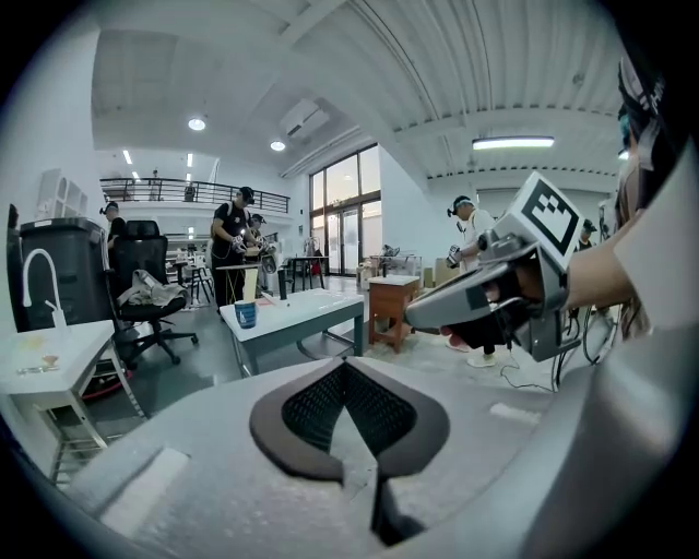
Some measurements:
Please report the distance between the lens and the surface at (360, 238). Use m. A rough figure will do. 5.2 m.
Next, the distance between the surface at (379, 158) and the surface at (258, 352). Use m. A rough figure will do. 5.2 m.
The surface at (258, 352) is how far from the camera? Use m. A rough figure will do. 0.5 m.
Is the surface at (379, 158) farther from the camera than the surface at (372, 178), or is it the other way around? The surface at (372, 178).
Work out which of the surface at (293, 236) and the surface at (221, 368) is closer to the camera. The surface at (221, 368).
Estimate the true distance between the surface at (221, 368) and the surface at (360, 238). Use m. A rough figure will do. 4.8 m.
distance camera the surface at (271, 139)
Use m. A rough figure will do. 4.6 m.
